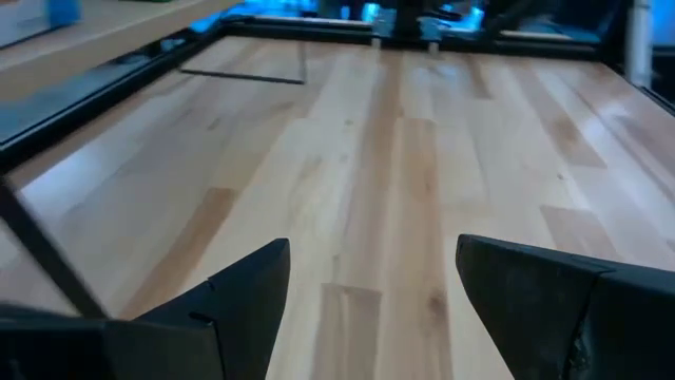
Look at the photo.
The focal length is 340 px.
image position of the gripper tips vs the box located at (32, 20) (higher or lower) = lower
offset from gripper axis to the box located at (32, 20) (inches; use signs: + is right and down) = -6.1, -3.0
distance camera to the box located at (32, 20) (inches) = 6.2
